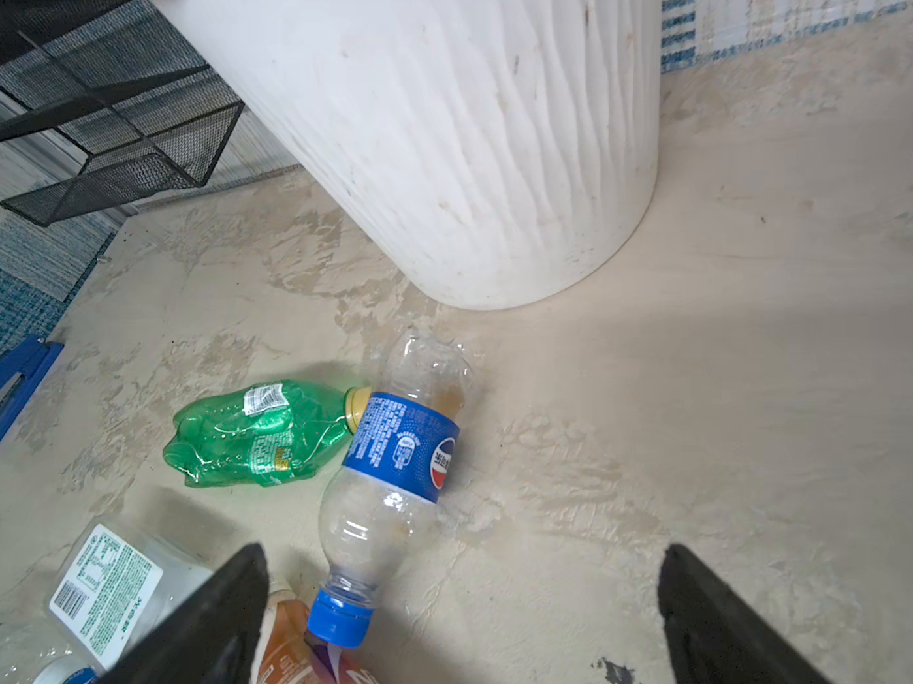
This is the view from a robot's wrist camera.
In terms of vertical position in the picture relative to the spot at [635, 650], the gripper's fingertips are further up.
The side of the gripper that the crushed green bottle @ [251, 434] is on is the left.
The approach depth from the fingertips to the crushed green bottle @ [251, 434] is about 0.183 m.
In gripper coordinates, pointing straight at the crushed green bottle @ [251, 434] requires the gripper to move down.
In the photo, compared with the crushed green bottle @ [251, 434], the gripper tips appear lower.
